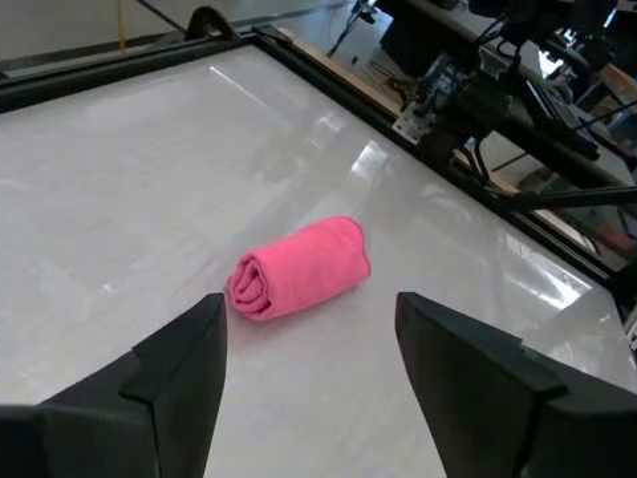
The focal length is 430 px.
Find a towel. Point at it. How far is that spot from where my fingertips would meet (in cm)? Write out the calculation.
Where the fingertips would meet: pixel (310, 319), depth: about 11.0 cm
Towel: pixel (297, 271), depth: about 33.3 cm
Ahead = object depth - fingertip depth = 33.3 - 11.0 = 22.3 cm
Right of the fingertips: about 1.1 cm
Down from the fingertips: about 0.2 cm
Straight-line distance = sqrt(ahead^2 + right^2 + down^2) = sqrt(22.3^2 + 1.1^2 + 0.2^2) = 22.3 cm
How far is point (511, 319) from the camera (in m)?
0.506
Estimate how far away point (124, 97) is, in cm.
46.1
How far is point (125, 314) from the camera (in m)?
0.295
